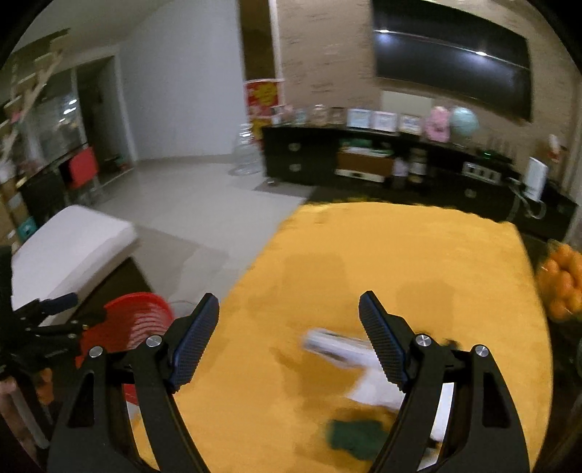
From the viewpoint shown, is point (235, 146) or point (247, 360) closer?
point (247, 360)

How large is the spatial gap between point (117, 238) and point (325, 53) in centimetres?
171.3

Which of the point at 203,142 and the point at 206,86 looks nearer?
the point at 206,86

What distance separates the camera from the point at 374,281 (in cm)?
34.0

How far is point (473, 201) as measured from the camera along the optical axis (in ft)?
3.06

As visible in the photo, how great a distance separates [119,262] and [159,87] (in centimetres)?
264.6

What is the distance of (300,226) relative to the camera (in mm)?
473

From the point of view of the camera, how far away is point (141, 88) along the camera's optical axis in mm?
2026

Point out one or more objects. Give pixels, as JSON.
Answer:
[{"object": "green scrap", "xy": [355, 435]}]

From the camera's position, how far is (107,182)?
2.60 m

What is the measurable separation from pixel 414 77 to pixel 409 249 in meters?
1.33

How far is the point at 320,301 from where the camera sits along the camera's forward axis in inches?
12.57

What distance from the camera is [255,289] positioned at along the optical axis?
1.136 ft

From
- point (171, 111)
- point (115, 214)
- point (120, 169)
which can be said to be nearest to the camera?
point (115, 214)

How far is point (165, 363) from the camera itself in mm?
63

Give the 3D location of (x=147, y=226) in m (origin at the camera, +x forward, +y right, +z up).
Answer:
(1.332, -0.981, 0.088)

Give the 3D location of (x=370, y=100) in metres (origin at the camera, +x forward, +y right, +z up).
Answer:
(1.311, 0.584, 0.999)

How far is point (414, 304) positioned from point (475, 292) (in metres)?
0.14
